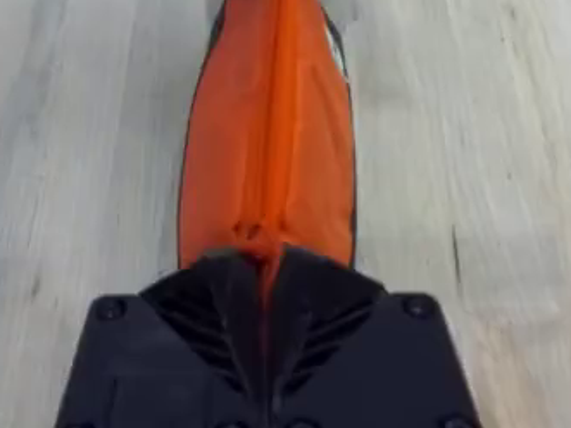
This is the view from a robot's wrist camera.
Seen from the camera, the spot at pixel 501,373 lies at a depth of 11.5 inches.
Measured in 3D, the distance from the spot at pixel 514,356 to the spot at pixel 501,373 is 0.4 inches.
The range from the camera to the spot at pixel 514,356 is 11.7 inches.
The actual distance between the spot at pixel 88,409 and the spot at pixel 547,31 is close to 14.6 inches.
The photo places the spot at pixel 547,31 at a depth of 15.5 inches.
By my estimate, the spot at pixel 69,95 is 14.3 inches from the camera.
